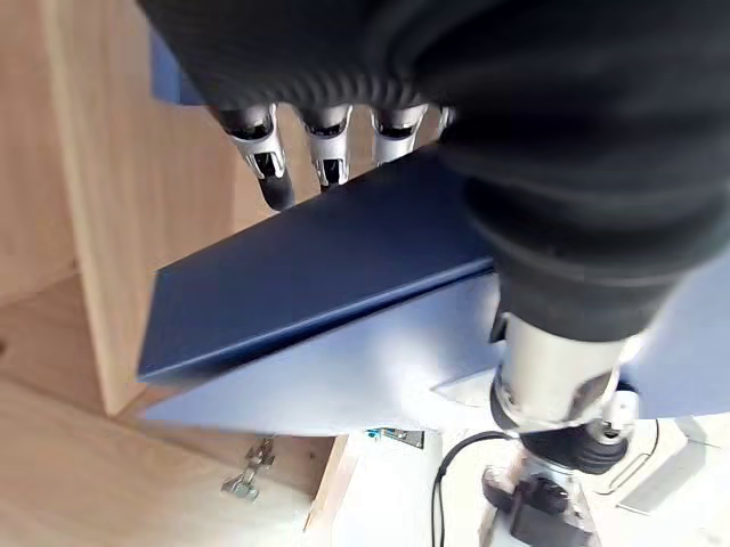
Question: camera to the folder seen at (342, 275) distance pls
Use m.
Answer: Approx. 0.097 metres.

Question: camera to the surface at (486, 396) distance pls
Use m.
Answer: Approx. 0.141 metres.

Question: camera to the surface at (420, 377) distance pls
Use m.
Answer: Approx. 0.121 metres.

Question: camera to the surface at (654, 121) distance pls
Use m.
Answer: Approx. 0.039 metres.

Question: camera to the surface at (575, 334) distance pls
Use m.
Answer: Approx. 0.062 metres.

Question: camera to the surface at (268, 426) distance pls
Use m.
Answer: Approx. 0.158 metres.

